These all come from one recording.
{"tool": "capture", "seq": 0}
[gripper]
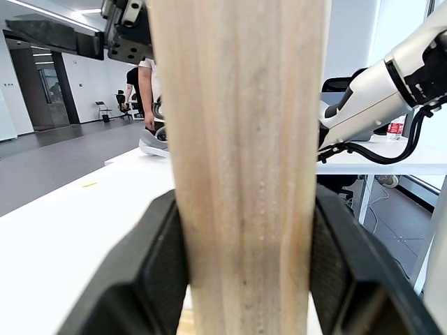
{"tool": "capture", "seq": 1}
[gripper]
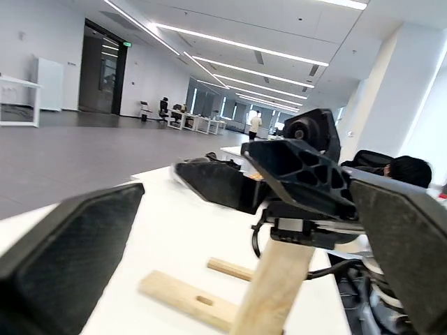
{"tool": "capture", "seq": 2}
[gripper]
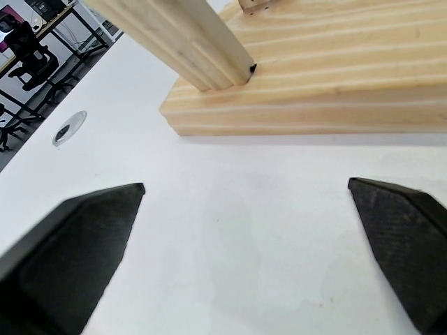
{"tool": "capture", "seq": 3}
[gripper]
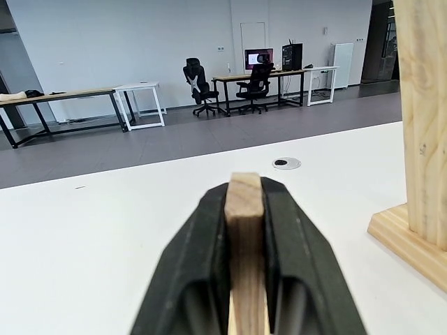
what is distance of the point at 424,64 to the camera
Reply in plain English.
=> Along the camera's viewing axis, the point at 424,64 is 14.6 cm out.
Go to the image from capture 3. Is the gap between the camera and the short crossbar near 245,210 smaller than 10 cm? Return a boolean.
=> true
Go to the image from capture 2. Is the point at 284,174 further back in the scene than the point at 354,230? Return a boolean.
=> true
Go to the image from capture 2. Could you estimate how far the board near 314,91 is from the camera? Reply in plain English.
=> The distance between the lens and the board near 314,91 is 10.9 cm.
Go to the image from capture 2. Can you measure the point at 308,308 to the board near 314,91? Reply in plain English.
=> In the real scene, the point at 308,308 and the board near 314,91 are separated by 10.2 cm, point to point.
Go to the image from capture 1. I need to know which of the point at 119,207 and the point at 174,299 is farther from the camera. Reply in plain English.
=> Of the point at 119,207 and the point at 174,299, the more remote from the camera is the point at 174,299.
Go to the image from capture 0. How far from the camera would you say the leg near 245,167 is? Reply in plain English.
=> In camera coordinates, the leg near 245,167 has a depth of 6.1 cm.
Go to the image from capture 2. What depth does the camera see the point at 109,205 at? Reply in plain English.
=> The point at 109,205 appears at a camera distance of 7.4 cm.
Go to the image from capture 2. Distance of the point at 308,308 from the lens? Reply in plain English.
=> From the lens, the point at 308,308 is about 8.8 cm away.
